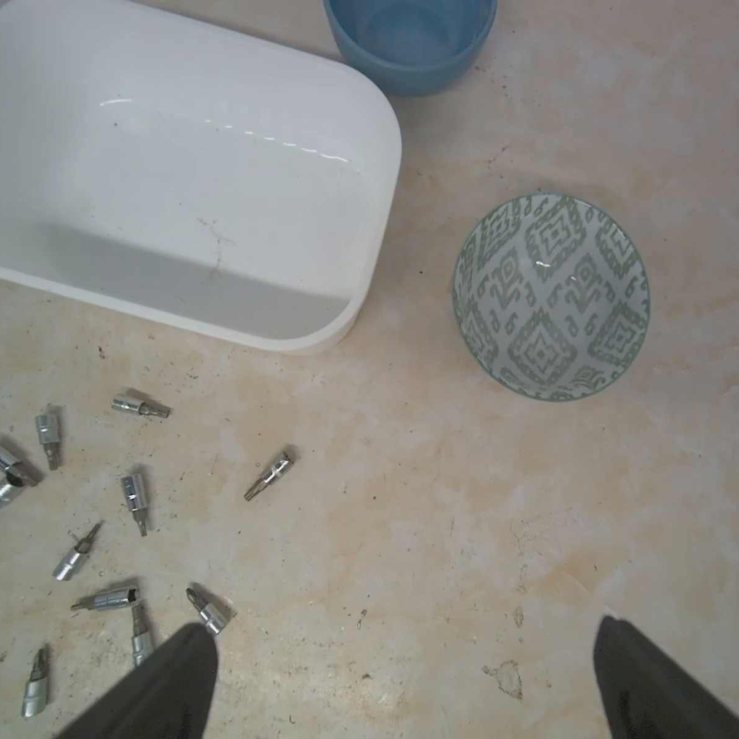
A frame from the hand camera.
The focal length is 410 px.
Q1. For the grey-green patterned bowl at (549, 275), give the up-or-down offset from the gripper's boresight in the wrist image.
A1. 2.6 cm up

Q2. If I wanted my jaws lined up with the grey-green patterned bowl, how far would I slide sideways?
A2. 9.5 cm right

Q3. how far forward along the approach axis is the grey-green patterned bowl relative to the finger tips
A3. 22.8 cm

